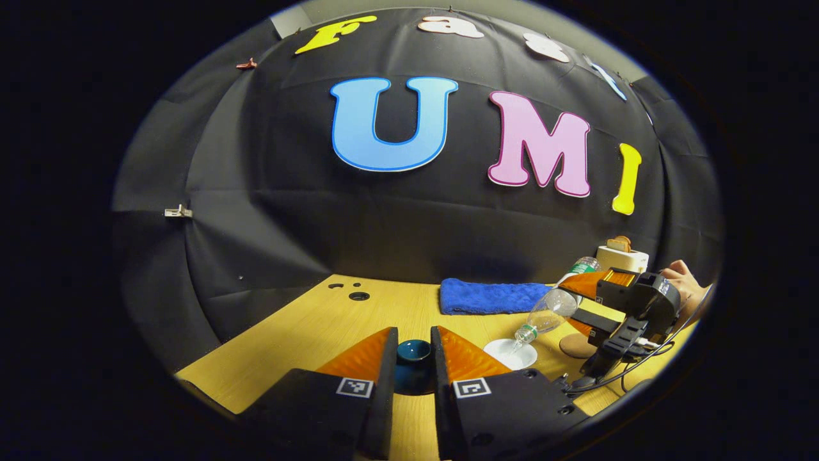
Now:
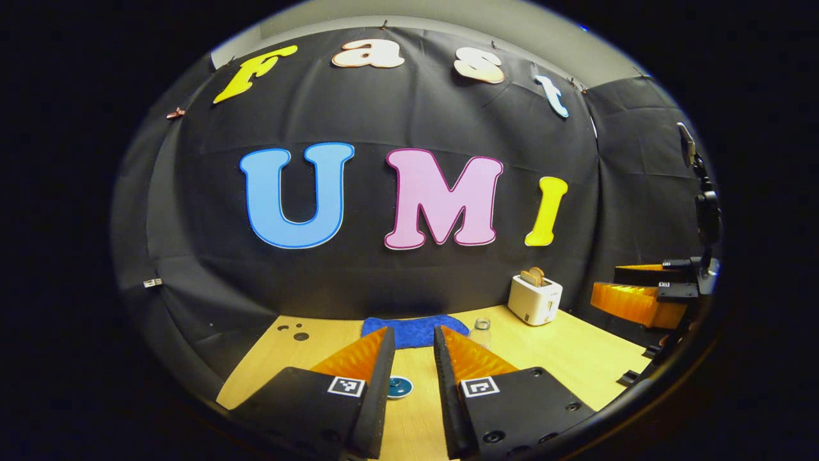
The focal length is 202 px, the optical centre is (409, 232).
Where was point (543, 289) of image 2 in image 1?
[633, 254]
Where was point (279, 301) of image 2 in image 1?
[339, 254]
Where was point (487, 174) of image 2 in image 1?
[578, 128]
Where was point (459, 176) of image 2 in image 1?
[555, 124]
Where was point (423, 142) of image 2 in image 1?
[519, 91]
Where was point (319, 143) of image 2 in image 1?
[422, 77]
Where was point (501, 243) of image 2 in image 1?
[592, 202]
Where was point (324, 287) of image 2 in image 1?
[406, 229]
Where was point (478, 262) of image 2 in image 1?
[571, 221]
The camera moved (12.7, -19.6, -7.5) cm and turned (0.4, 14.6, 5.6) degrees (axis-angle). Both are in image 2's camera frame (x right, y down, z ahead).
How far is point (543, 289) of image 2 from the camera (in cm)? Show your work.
In image 1: (633, 254)
Lens distortion: too large to triangulate
Estimated depth ≈ 54.8 cm
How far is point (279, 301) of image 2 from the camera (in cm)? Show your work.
In image 1: (339, 254)
Lens distortion: too large to triangulate
Estimated depth ≈ 57.8 cm
